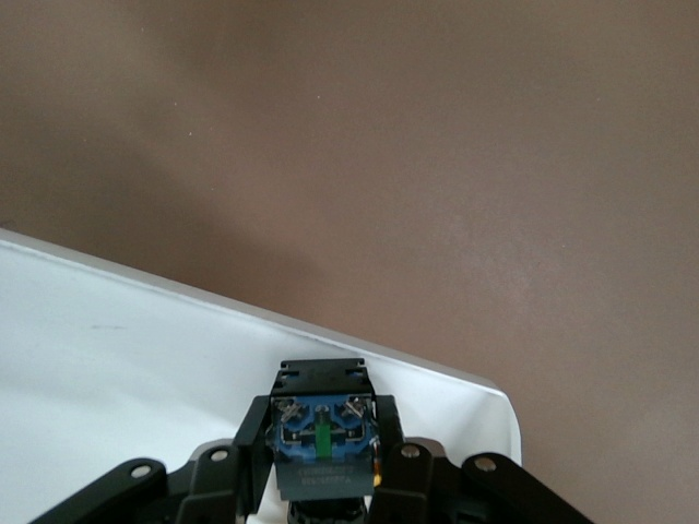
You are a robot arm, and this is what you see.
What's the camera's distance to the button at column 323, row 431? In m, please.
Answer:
0.131
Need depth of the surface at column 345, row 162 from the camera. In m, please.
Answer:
0.359
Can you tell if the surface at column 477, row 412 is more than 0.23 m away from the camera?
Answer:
No
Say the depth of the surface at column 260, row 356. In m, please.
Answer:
0.160
